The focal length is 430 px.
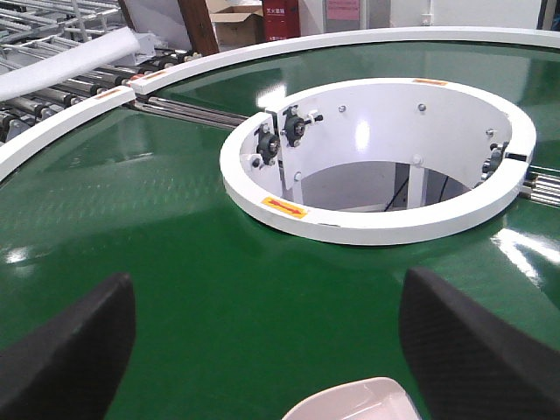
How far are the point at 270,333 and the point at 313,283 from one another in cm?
9.8

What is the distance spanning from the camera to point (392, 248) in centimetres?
62.9

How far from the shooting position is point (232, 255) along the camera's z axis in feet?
2.17

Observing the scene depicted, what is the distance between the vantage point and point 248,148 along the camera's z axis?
94.0 cm

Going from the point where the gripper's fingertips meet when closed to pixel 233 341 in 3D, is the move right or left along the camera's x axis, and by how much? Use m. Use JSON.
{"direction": "left", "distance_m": 0.044}

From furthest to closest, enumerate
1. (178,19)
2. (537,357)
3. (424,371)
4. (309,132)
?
(178,19)
(309,132)
(424,371)
(537,357)

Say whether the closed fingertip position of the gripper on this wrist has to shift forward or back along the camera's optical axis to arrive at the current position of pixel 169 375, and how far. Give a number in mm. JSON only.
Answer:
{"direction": "forward", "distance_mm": 377}

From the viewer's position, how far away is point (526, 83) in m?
1.09

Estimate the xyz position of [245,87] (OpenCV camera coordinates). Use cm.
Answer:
(-7.4, -32.4, 133.8)

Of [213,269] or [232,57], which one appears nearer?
[213,269]

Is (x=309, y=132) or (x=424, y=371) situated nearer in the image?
(x=424, y=371)

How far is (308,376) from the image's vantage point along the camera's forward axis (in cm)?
47.7

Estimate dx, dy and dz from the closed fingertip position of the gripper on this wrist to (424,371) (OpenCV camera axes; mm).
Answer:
(39, 15, -12)

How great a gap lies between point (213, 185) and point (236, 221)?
0.14 meters

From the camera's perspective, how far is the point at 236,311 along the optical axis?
56.5cm

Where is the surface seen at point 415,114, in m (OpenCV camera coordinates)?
(0.370, -0.199, 1.099)

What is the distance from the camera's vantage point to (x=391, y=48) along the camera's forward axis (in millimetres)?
1481

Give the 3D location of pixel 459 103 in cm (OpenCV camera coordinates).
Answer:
(43.6, -20.4, 99.5)

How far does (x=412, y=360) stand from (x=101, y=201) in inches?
31.44

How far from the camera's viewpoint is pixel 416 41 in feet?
4.99

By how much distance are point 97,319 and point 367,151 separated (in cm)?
114.1

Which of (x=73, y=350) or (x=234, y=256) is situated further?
(x=234, y=256)

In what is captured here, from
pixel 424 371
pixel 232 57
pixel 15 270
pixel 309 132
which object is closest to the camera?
pixel 424 371

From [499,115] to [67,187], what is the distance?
2.950 feet

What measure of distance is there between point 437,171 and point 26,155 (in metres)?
1.04

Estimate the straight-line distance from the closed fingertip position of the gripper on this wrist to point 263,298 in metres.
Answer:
0.47

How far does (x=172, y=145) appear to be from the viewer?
1.02 m
